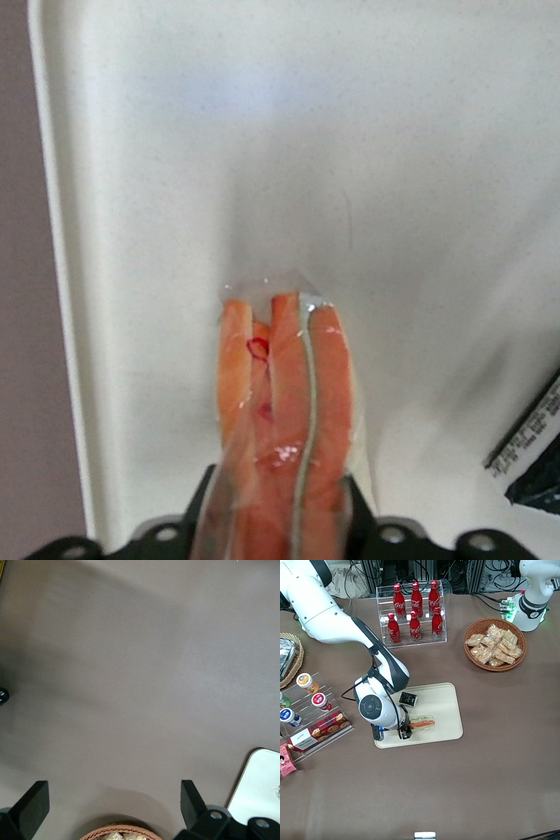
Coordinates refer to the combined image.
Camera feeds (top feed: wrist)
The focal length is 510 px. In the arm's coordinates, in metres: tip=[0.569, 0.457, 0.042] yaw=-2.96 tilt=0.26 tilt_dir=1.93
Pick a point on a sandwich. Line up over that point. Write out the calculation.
Sandwich: pixel (284, 380)
Spot straight below the gripper: (284, 487)
Offset right in the picture ≈ 0.001 m
Offset up in the picture ≈ 0.025 m
Picture right, in the arm's axes = (cos(yaw), sin(yaw)) = (cos(-2.96), sin(-2.96)) = (-0.984, -0.181)
Picture up, in the arm's axes = (-sin(yaw), cos(yaw)) = (0.181, -0.984)
Move = offset right * picture right + offset up * picture up = 0.001 * (-0.984, -0.181) + 0.025 * (0.181, -0.984) = (0.004, -0.025) m
Target = tip + move = (0.569, 0.457) + (0.004, -0.025) = (0.573, 0.432) m
Length of the move = sqrt(0.004^2 + (-0.025)^2) = 0.025 m
Lined up to begin with (within 0.02 m)? 0.025 >= 0.02, so no
